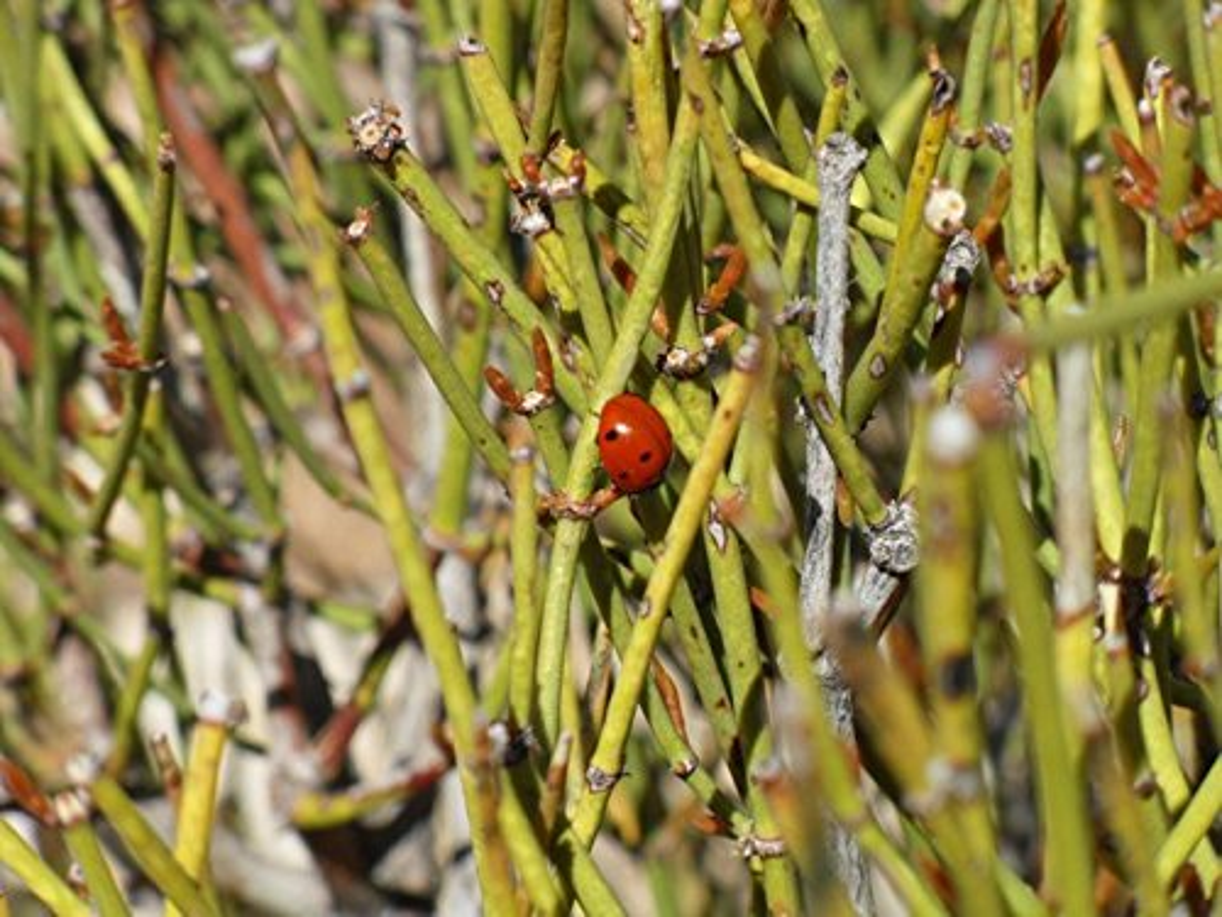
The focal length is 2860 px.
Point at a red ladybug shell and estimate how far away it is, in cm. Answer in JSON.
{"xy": [634, 443], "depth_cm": 18.7}
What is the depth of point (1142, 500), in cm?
19.6
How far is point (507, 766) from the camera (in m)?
0.183
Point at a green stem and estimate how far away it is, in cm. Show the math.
Pixel: (142, 343)
Edge pixels: (103, 534), (167, 138)
Size in the image = sqrt((167 - 103)^2 + (534 - 138)^2) = 401 px
True size ≈ 3.5 cm
Distance = focal length * true size / size in the image = 2860 * 3.5 / 401 = 25.0 cm
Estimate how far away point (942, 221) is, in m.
0.176
